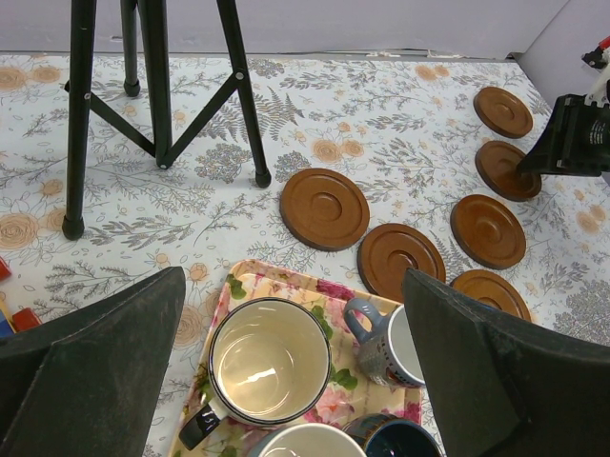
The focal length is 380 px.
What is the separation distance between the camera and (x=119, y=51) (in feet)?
1.642

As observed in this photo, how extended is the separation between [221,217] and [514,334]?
1.176 ft

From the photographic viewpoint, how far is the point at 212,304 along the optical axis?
0.366 metres

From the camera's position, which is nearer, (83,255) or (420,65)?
(83,255)

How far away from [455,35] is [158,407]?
2.510ft

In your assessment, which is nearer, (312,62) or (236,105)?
(236,105)

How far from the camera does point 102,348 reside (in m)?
0.087

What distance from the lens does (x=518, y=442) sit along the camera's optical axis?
7.5cm

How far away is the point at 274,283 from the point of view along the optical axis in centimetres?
39.0

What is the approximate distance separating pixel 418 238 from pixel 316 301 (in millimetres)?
158

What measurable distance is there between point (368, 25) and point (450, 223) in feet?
1.186

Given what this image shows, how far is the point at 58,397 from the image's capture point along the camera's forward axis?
71 millimetres

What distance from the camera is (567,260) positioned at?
524 millimetres

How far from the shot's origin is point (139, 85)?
0.469 meters

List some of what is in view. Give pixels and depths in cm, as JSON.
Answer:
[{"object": "grey-blue cup", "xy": [385, 347], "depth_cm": 30.0}, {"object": "dark-rimmed cream cup", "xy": [269, 360], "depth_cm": 34.5}]

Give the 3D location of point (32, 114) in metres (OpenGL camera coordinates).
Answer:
(-0.295, 0.131, -0.412)

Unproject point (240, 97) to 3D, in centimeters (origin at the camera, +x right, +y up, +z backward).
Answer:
(-5.0, 11.9, -32.9)

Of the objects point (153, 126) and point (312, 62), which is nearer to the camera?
point (153, 126)
